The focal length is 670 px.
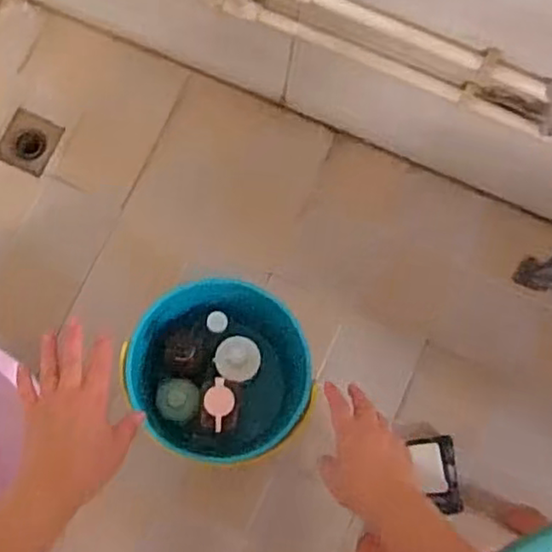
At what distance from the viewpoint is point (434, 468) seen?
3.707ft

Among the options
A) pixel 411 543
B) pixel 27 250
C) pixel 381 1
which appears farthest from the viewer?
pixel 27 250

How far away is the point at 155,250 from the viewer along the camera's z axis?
1253 millimetres

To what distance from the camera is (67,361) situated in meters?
0.57

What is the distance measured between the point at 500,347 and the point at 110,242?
2.446 feet

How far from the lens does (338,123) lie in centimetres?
128.9

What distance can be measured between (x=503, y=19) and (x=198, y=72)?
1.853 feet

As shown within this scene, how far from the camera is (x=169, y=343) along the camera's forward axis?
983 millimetres

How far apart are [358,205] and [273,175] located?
0.17 metres

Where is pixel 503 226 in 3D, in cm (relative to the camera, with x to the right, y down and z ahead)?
(41.0, -8.7, 124.7)

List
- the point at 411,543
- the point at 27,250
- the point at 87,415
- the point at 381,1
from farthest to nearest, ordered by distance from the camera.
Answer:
the point at 27,250 > the point at 381,1 > the point at 87,415 > the point at 411,543

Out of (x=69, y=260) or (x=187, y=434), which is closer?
(x=187, y=434)

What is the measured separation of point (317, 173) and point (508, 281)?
1.330 ft

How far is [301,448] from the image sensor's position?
1119 mm

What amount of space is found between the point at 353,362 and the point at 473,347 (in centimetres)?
22.6

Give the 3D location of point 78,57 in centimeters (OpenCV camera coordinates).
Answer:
(-40.2, -44.2, 136.6)

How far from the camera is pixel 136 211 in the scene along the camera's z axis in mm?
1243

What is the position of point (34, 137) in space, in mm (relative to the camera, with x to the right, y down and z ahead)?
(-454, -258, 1245)

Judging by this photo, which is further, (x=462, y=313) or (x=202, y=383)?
(x=462, y=313)

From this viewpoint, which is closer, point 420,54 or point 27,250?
point 420,54

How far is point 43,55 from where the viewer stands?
1.35 metres

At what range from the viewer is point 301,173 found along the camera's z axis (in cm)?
130.1

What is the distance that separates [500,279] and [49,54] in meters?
0.98
